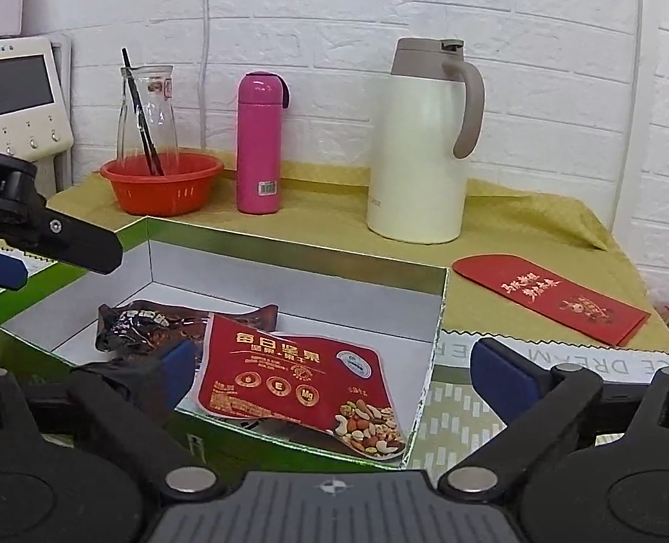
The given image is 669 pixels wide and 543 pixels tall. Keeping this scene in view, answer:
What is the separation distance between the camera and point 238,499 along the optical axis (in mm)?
55

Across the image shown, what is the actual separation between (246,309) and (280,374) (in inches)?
5.67

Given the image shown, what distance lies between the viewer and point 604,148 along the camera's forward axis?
0.612m

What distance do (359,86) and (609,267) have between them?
0.429m

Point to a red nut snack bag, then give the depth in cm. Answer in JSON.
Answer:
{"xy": [295, 378], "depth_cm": 28.2}

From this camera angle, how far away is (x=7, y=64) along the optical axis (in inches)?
23.76

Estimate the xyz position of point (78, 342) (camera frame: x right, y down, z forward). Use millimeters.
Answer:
(-201, 61, 340)

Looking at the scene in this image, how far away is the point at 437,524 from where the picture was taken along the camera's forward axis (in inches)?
1.96

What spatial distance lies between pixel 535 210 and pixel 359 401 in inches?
18.51

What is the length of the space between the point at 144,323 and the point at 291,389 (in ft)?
0.452

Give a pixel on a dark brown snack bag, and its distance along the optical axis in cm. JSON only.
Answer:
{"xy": [147, 323], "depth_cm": 34.1}

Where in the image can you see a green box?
(427, 352)

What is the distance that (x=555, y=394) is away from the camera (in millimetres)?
86

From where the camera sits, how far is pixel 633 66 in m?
0.553

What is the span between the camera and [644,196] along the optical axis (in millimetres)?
618

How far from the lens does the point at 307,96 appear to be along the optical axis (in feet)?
2.229

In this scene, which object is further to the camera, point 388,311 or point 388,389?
point 388,311

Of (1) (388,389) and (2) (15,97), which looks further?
(2) (15,97)

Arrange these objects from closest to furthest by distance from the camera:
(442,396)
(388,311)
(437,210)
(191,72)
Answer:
(442,396) < (388,311) < (437,210) < (191,72)

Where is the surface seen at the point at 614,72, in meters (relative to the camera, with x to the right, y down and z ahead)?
(0.407, -0.277, 0.565)
